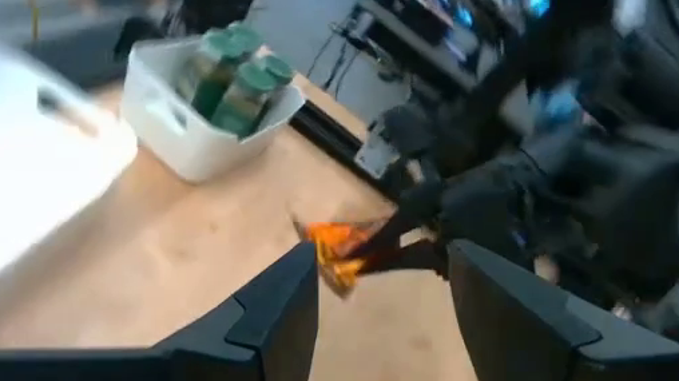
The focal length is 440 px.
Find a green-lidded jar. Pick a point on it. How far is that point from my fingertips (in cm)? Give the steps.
Where the fingertips would meet: pixel (379, 264), depth ≈ 11.0 cm
Green-lidded jar: pixel (238, 111), depth ≈ 47.4 cm
Forward = object depth − fingertip depth = 47.4 − 11.0 = 36.4 cm
Right of the fingertips ≈ -12.0 cm
Down from the fingertips ≈ -10.4 cm
Straight-line distance = √(forward² + right² + down²) = √(36.4² + (-12.0)² + (-10.4)²) = 39.7 cm
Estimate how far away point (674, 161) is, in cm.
23.0
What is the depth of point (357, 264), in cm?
33.9
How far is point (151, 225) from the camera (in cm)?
40.1
